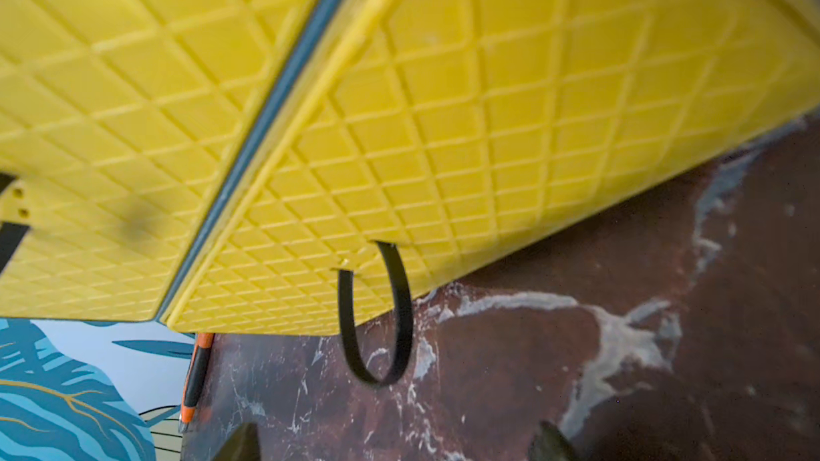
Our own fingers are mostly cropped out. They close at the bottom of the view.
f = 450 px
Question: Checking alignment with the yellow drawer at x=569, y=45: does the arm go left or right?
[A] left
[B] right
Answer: [B] right

